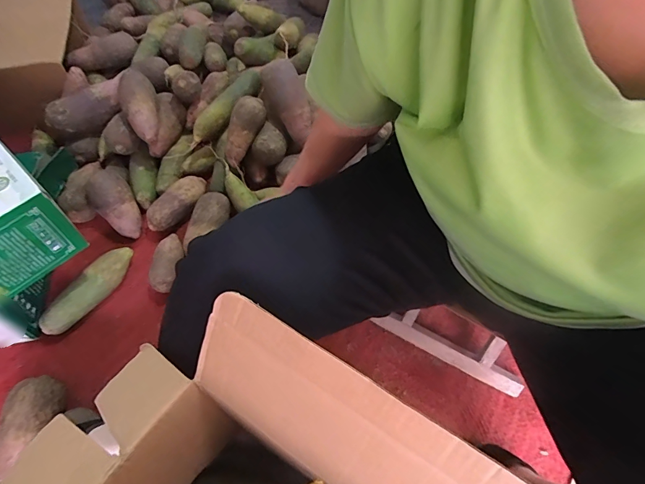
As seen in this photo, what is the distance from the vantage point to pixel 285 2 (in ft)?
4.372

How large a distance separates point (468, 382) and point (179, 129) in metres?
0.796

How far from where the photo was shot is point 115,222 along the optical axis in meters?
0.742

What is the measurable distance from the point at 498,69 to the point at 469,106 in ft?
0.076

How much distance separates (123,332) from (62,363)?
101 mm

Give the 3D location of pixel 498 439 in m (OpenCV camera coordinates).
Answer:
(0.277, 0.312, 0.609)

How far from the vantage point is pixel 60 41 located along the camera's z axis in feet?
3.368

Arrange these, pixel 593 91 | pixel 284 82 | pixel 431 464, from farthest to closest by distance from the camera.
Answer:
pixel 284 82
pixel 431 464
pixel 593 91

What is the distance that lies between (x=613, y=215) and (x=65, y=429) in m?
0.408

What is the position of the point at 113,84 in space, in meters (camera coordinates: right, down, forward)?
(-0.479, -0.360, 0.831)

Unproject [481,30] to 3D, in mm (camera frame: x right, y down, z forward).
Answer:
(81, -108, 196)

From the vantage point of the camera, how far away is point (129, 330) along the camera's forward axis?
659mm

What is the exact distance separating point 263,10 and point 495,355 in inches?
38.73

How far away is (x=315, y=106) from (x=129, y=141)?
1.360 ft

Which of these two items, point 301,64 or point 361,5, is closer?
point 361,5

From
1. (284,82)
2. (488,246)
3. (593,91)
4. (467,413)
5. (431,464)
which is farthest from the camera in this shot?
(284,82)

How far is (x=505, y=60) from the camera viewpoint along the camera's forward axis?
0.656ft

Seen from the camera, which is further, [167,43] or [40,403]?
[167,43]

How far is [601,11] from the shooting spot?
0.170 metres

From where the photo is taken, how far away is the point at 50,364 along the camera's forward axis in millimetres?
587

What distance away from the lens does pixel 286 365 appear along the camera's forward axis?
9.11 inches

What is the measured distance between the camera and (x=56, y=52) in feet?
3.400

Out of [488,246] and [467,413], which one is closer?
[488,246]
